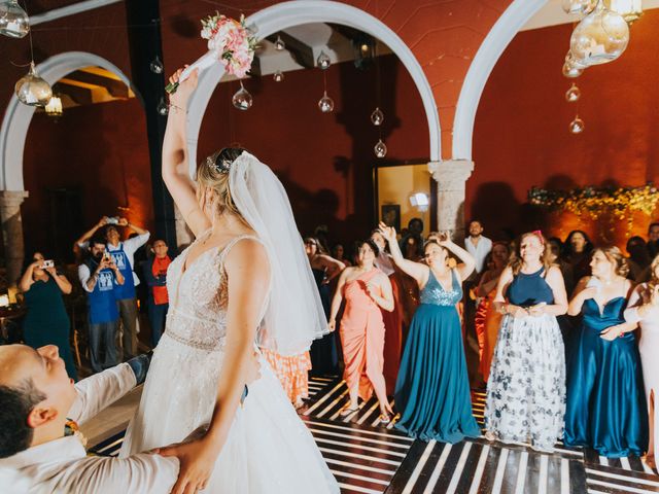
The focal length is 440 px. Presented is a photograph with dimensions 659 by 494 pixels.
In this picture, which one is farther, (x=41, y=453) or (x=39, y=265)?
(x=39, y=265)

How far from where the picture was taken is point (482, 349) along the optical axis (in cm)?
433

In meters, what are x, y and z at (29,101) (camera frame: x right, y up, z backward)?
(-2.14, 1.04, -3.15)

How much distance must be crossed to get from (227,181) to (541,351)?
278 cm

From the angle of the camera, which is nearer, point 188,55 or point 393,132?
point 188,55

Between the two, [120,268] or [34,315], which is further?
[120,268]

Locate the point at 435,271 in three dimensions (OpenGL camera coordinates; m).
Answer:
(0.85, -0.20, -3.58)

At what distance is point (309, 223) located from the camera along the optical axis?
898 centimetres

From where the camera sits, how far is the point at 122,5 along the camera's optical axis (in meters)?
6.21

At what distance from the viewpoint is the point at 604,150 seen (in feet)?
21.7

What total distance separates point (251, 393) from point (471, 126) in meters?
4.15

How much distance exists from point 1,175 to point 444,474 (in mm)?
7790

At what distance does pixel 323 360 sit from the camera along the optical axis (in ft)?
16.3

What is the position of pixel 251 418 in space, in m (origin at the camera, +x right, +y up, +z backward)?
(-0.25, -0.55, -1.42)

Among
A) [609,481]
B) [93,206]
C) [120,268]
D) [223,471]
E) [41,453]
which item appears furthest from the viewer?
[93,206]

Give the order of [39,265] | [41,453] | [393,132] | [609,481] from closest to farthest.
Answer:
[41,453] → [609,481] → [39,265] → [393,132]

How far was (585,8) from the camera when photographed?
8.56ft

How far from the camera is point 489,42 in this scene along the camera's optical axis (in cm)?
443

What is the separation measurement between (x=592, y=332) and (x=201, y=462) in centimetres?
322

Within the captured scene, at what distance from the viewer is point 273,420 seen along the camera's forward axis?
4.84 ft

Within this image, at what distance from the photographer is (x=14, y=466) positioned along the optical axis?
0.97m

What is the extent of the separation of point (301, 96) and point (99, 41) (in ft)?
12.0

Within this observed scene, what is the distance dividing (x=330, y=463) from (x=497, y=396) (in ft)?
4.50
